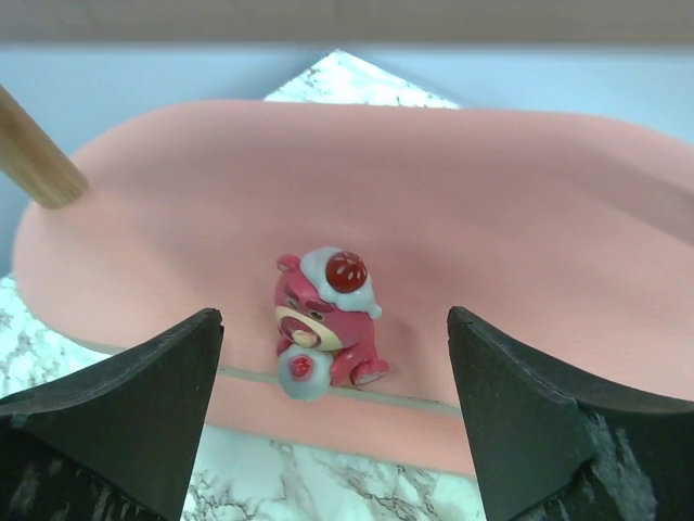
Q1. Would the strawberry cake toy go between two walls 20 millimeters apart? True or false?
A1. False

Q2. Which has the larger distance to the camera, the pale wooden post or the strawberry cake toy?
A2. pale wooden post

